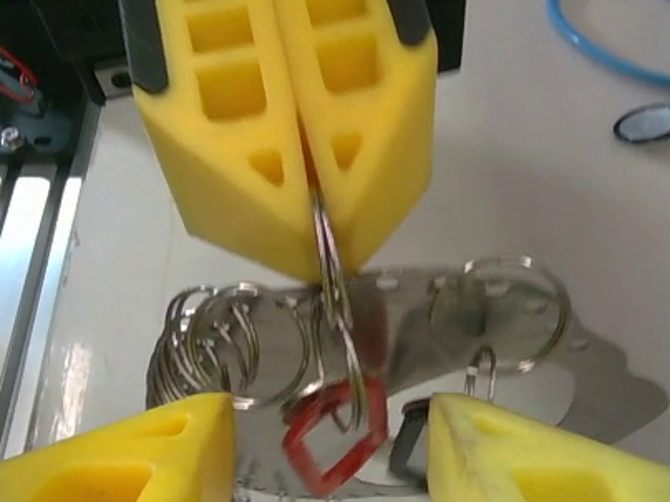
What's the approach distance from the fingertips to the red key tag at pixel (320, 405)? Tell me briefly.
8 millimeters more.
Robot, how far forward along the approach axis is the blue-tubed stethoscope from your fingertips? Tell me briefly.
332 millimeters or so.
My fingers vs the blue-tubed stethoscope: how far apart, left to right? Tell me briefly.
It comes to 215 millimeters right.
